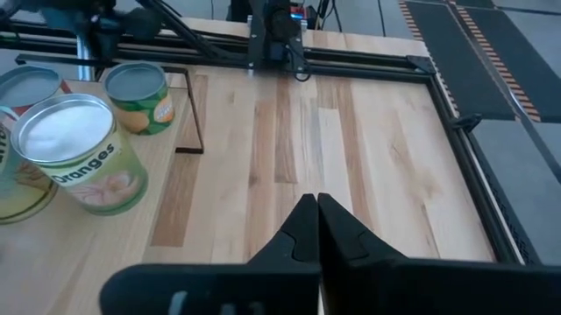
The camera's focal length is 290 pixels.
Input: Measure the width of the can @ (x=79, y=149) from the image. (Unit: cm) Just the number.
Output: 6.8
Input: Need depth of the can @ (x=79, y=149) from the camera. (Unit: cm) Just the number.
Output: 21.2
